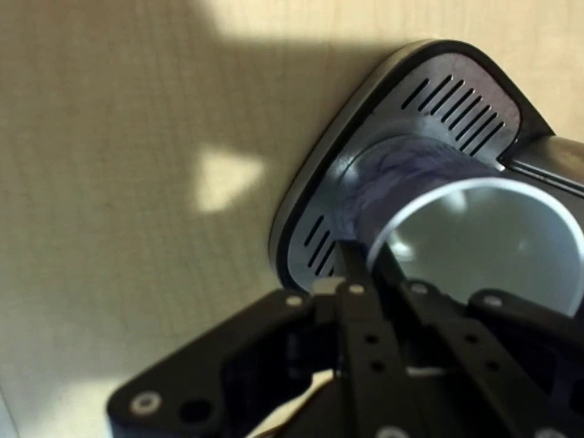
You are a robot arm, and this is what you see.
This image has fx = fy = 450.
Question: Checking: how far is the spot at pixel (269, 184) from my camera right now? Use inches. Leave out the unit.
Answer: 9.7

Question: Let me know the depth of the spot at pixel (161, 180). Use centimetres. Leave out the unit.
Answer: 22.4

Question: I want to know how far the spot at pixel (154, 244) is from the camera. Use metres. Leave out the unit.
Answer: 0.236

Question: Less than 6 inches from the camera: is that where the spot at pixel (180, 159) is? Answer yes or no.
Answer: No

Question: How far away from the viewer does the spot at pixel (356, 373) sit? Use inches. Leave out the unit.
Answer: 3.4

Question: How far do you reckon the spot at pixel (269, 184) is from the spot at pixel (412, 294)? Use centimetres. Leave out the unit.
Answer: 13.4

